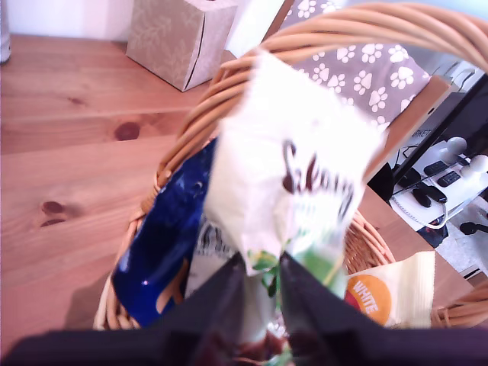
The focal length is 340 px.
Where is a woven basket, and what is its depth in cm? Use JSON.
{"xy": [435, 28], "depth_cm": 12.1}
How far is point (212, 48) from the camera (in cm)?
51.9
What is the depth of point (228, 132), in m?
0.11
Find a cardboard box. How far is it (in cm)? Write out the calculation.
Pixel: (178, 36)
Opposite edges: (130, 33), (223, 48)
Span in pixels = √((223 - 130)² + (48 - 33)²) = 94 px
True span ≈ 13.9 cm
Distance = focal length × true span / span in pixels = 340 × 13.9 / 94 = 50.3 cm
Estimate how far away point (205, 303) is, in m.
0.09
